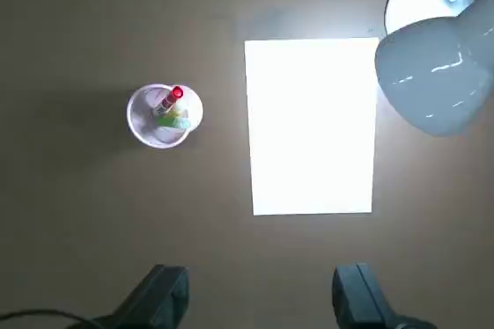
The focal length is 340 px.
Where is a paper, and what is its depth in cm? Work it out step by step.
Pixel: (311, 125)
Edges: (311, 39), (314, 213)
Size in the image = sqrt((314 - 311)^2 + (213 - 39)^2) = 174 px
True size: about 29.6 cm
Distance = focal length * true size / size in the image = 340 * 29.6 / 174 = 57.8 cm
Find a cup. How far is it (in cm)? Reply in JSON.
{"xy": [165, 115], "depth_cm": 48.1}
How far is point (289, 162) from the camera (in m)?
0.591
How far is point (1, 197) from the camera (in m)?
0.599
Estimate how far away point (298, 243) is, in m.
0.631
